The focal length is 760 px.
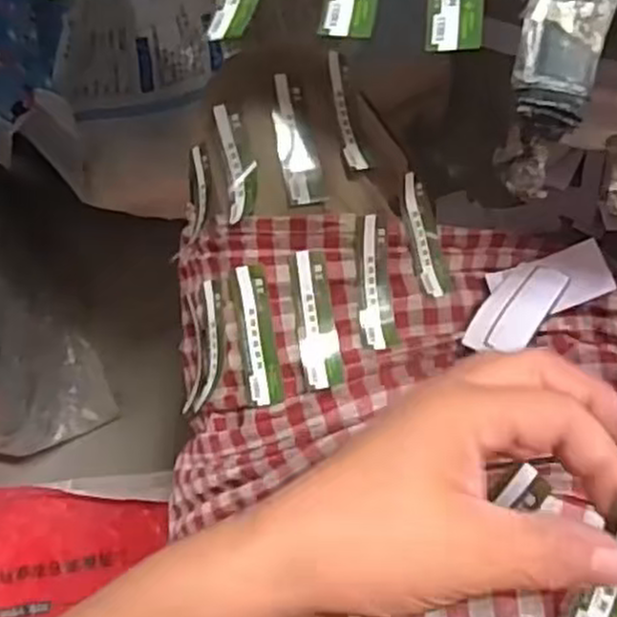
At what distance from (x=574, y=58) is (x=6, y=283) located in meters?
0.690

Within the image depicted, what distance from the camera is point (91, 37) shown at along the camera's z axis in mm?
805

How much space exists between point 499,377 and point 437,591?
7.3 centimetres

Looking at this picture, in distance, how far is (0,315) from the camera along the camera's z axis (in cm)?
80.1

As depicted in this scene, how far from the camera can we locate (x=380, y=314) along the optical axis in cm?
42.3

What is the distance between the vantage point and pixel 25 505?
903mm

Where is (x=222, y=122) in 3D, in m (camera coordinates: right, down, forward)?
(-0.048, -0.106, 0.421)

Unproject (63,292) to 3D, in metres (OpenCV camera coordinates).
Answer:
(-0.276, -0.023, 0.892)

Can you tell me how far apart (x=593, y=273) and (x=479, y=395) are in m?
0.259

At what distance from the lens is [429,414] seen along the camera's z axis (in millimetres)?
237

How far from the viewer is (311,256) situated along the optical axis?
414 millimetres

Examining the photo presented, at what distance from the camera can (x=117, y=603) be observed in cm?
25.2

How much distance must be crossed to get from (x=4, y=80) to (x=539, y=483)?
0.579 m

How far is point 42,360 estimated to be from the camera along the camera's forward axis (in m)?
0.860

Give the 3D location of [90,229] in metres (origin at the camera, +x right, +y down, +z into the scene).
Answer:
(-0.253, -0.097, 0.907)

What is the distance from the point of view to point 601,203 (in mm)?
786

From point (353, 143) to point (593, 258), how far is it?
171 millimetres

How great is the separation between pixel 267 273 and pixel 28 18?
0.497 metres
